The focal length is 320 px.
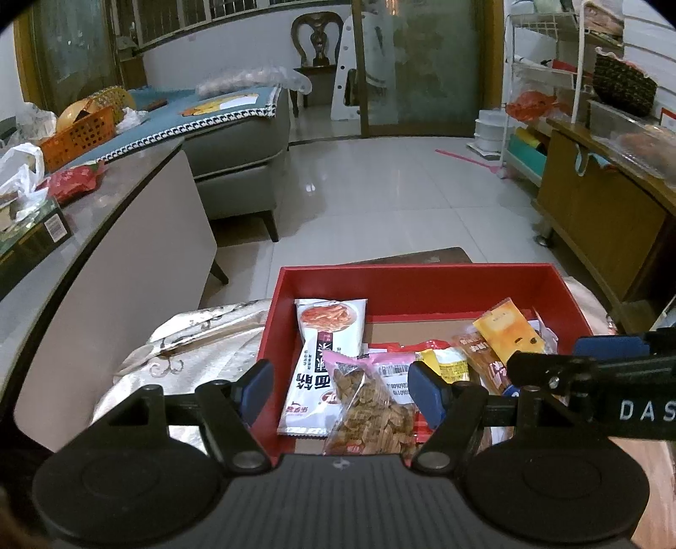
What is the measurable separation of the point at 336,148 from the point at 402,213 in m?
0.732

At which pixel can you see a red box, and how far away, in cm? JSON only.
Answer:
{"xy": [423, 287], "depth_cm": 30.6}

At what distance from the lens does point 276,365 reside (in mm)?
250

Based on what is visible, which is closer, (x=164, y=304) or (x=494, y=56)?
(x=164, y=304)

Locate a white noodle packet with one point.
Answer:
[317,360]

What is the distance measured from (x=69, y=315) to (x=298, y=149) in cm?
152.4

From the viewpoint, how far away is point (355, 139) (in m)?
1.598

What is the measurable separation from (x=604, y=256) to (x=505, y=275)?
1.602 ft

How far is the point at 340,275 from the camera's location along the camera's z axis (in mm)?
301

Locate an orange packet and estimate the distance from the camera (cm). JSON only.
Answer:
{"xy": [507, 334], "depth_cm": 23.8}

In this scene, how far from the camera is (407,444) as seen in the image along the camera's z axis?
0.203m

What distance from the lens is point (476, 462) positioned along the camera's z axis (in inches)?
2.18

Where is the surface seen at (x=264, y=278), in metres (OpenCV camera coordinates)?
(-0.200, -0.038, 0.818)

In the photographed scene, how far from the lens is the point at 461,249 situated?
1.514ft

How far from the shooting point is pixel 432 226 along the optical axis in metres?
0.940

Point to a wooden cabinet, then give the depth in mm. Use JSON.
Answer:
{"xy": [600, 211], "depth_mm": 506}

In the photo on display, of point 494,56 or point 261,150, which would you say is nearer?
point 261,150

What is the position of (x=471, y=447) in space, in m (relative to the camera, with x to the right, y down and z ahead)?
(0.033, 0.039, 0.068)

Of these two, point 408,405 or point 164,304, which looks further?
point 164,304

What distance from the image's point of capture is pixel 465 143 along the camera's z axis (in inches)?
59.33

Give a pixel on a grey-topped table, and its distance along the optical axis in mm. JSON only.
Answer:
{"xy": [106, 220], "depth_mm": 315}

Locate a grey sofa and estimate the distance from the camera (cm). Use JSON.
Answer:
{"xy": [237, 148], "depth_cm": 66.7}

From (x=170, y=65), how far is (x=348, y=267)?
321.7 cm
